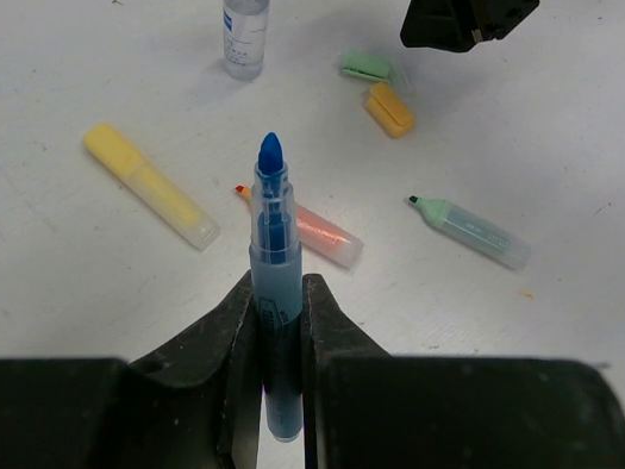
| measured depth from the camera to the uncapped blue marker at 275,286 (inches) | 4 |
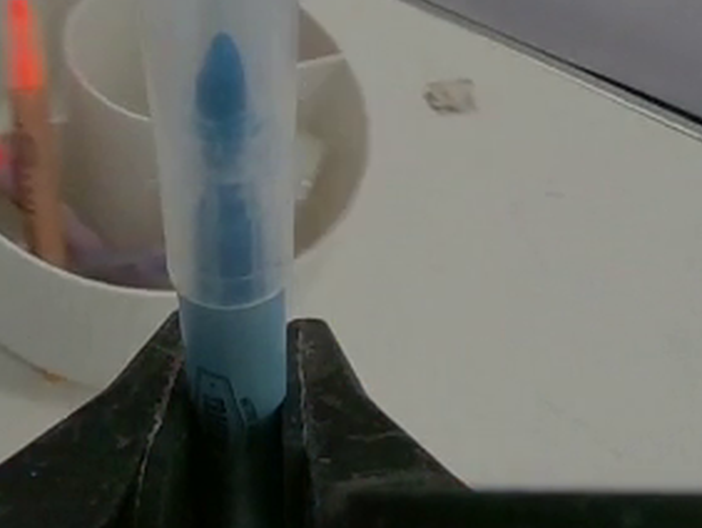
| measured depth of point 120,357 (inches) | 13 |
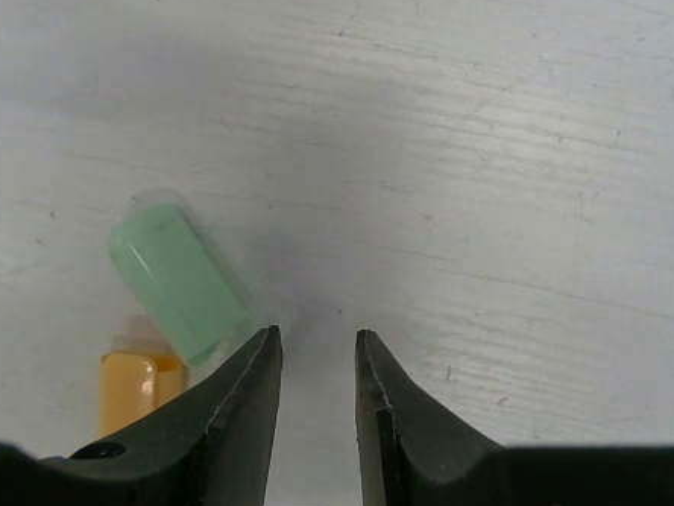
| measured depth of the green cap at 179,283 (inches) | 6 |
